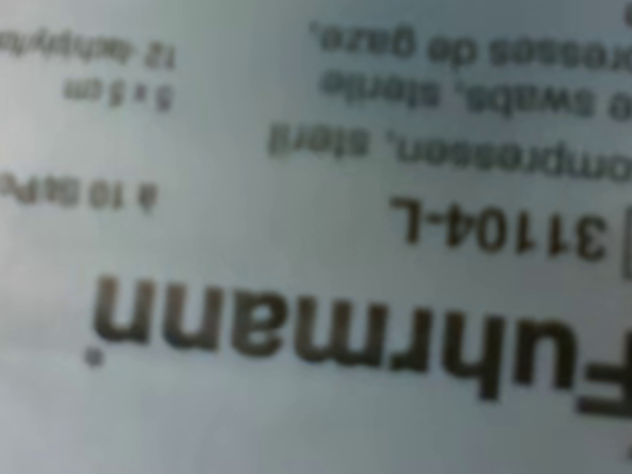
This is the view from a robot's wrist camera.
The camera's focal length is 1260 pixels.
(1) Quick one: depth of the packet near x=304, y=144?
Options: 0.19 m | 0.13 m | 0.08 m
Solution: 0.08 m
(2) Tell me the distance between the camera and pixel x=95, y=89.
Options: 0.12 m | 0.26 m | 0.18 m | 0.08 m
Solution: 0.08 m
(3) Quick one: depth of pixel x=48, y=150?
Options: 0.11 m | 0.06 m | 0.08 m | 0.16 m
Solution: 0.08 m
